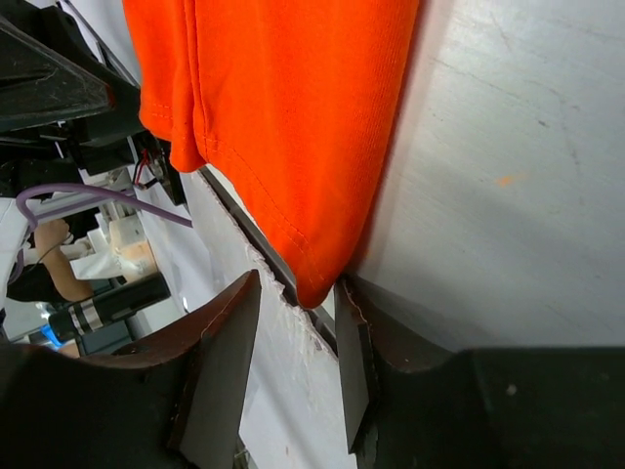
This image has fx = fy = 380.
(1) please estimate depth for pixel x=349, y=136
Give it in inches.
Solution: Around 3.9in.
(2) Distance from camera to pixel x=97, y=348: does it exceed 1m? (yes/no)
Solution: Yes
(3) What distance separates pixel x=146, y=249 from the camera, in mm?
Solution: Approximately 872mm.
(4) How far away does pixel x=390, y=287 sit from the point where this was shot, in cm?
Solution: Looks like 12.4cm.
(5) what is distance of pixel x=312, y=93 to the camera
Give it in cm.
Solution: About 11.0cm.
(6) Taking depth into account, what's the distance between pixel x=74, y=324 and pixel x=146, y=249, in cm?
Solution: Somewhere around 21.0cm.
